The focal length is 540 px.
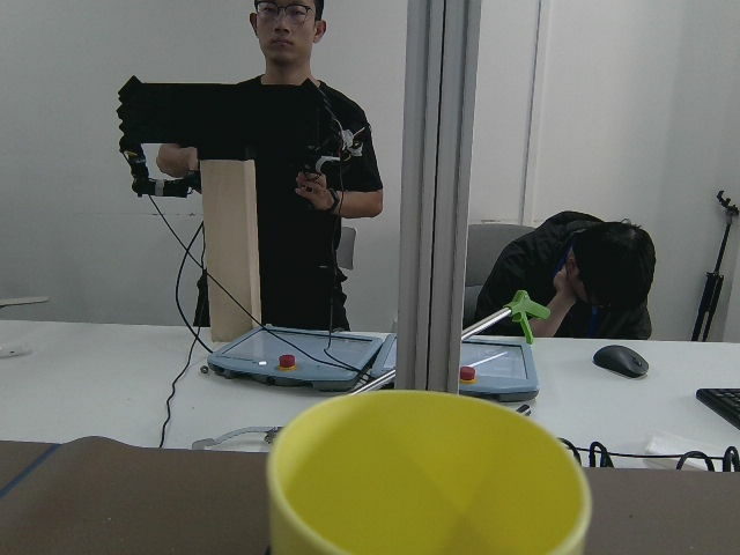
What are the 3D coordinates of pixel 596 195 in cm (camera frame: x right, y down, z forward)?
(101.0, -38.0, 241.2)

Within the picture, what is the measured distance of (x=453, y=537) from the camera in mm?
151

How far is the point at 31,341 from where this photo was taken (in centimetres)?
117.6

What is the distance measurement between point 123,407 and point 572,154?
2.112 meters

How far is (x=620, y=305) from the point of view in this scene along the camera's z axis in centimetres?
140.2

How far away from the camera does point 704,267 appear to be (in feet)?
8.140

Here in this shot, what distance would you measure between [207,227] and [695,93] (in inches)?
86.66

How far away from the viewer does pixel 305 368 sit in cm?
98.3

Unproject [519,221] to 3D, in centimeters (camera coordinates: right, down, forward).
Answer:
(67.8, -26.9, 244.6)

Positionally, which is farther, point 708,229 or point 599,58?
point 708,229

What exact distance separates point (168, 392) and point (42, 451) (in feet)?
1.220

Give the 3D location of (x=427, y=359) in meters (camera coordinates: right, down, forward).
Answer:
(0.055, 0.076, 0.520)

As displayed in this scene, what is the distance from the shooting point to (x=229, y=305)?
117.7cm

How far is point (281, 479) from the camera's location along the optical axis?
124mm

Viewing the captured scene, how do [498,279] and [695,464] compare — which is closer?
[695,464]

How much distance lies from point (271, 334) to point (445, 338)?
2.315 feet

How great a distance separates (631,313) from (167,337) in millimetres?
1309

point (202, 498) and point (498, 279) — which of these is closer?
point (202, 498)

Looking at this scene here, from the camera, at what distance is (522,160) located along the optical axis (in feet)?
7.811

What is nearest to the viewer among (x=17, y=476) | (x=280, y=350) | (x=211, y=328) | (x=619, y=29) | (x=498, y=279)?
(x=17, y=476)

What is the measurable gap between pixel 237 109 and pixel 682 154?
208.8cm

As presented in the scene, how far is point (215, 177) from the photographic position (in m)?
1.119

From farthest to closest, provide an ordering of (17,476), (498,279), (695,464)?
(498,279) → (695,464) → (17,476)
